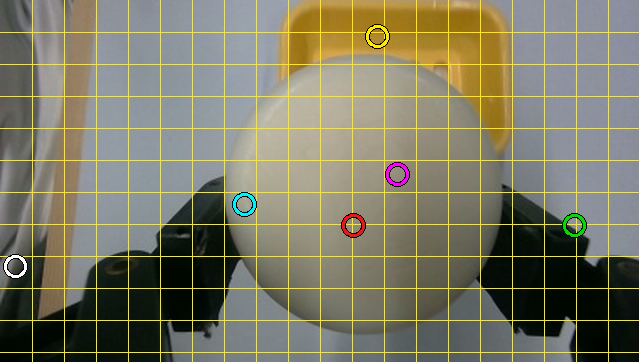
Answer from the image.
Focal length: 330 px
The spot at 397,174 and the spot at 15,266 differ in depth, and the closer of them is the spot at 397,174.
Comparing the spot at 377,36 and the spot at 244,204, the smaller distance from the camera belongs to the spot at 244,204.
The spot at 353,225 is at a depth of 0.061 m.
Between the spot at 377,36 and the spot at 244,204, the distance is 0.175 m.
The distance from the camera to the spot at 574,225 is 0.210 m.
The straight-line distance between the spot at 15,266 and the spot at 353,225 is 0.313 m.
